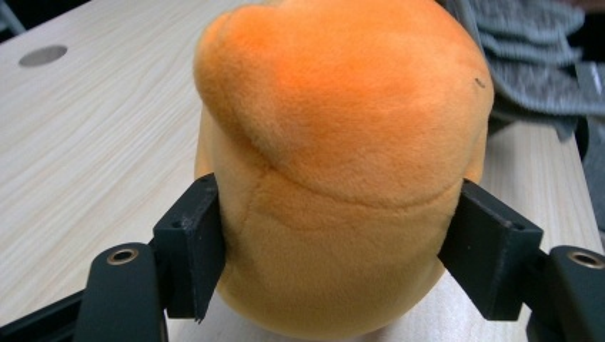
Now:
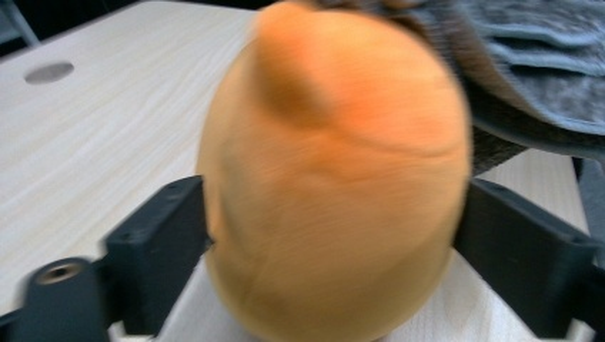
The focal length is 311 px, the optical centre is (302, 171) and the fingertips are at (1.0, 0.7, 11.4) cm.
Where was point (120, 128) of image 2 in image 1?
[119, 105]
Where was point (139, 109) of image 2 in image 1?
[136, 85]
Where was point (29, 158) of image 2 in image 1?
[31, 138]
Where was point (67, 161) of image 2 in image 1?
[70, 139]
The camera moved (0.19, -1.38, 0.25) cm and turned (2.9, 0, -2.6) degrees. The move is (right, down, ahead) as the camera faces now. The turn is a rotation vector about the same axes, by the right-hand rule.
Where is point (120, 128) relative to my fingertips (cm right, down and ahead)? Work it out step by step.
In image 1: (119, 105)
Lens distortion: small
Without the rotation = (119, 105) rotated by (-2.9, 0, 2.6) degrees = (124, 113)
Parallax in y = 113 − 128 = -15 px
Pixels from centre = 113 − 171 = -58 px
Depth = (focal length × move down − pixels from centre × move ahead) / parallax = (311 × (-1.38) − (-58) × 0.25) / (-15) = (-429.18 − (-14.5)) / (-15) = -414.68 / (-15) = 27.6 cm
Right of the camera = (x − centre x) × depth / focal length = (120 − 302) × 27.6 / 311 = -16.2 cm
Down from the camera = (y − centre y) × depth / focal length = (128 − 171) × 27.6 / 311 = -3.8 cm
Offset = (right, down, depth) − fingertips = (-16.2, -3.8, 27.6) − (1.0, 0.7, 11.4) = (-17.2, -4.5, 16.2) cm
Is that point where the fingertips would close? no
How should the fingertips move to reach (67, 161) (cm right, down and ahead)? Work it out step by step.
In image 1: (70, 139)
Lens distortion: small
Without the rotation = (70, 139) rotated by (-2.9, 0, 2.6) degrees = (72, 144)
Parallax in y = 144 − 161 = -17 px
Pixels from centre = 144 − 171 = -27 px
Depth = (focal length × move down − pixels from centre × move ahead) / parallax = (311 × (-1.38) − (-27) × 0.25) / (-17) = (-429.18 − (-6.75)) / (-17) = -422.43 / (-17) = 24.8 cm
Right of the camera ≈ -19.0 cm
Down from the camera ≈ -0.8 cm
Offset = (right, down, depth) − fingertips = (-19.0, -0.8, 24.8) − (1.0, 0.7, 11.4) = (-20.0, -1.5, 13.4) cm
Is that point where the fingertips would close? no
